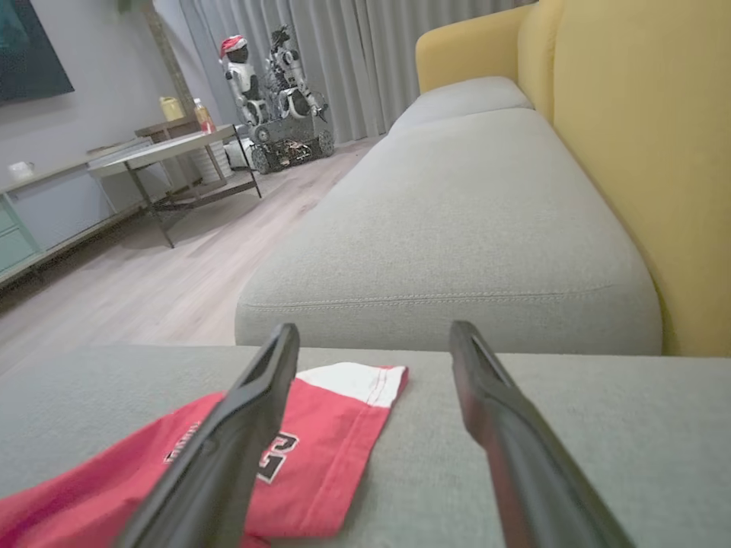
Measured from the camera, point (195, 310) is 130.1 cm away.
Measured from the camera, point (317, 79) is 343.4 cm away.
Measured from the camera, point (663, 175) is 42.7 cm away.
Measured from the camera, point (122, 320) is 136.0 cm away.
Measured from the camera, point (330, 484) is 18.4 cm away.
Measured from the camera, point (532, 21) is 165.0 cm away.
